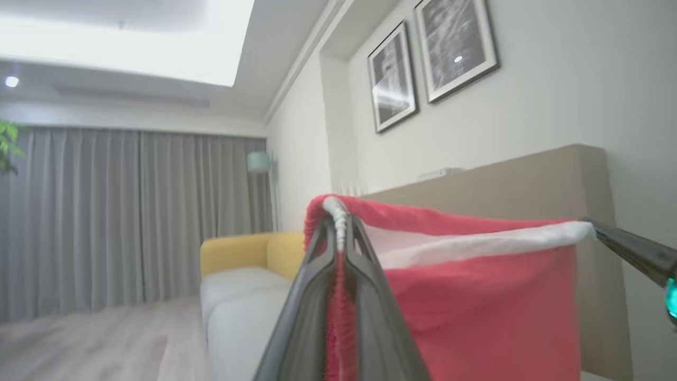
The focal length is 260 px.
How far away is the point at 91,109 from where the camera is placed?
2.843 m

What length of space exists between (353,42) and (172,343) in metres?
2.595

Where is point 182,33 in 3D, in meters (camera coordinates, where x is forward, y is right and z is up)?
(2.210, -1.381, 1.490)

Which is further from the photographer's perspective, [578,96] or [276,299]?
[276,299]

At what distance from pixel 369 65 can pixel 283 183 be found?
1716 millimetres

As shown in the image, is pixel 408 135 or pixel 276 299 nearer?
pixel 276 299

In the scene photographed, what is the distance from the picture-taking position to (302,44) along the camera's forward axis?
2.401 meters

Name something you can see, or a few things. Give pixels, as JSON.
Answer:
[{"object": "garment", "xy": [475, 296]}]

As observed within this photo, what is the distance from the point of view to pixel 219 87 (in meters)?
2.937

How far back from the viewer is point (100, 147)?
9.541 ft

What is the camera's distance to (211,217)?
3396 mm

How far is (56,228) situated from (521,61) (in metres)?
4.216

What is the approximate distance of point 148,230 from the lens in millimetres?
3036

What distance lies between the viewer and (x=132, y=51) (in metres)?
2.344

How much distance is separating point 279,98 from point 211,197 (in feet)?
5.149

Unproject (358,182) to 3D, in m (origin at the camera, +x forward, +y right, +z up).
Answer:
(2.161, 0.166, 0.168)

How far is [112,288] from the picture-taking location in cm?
278.9

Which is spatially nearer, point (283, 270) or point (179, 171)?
point (283, 270)
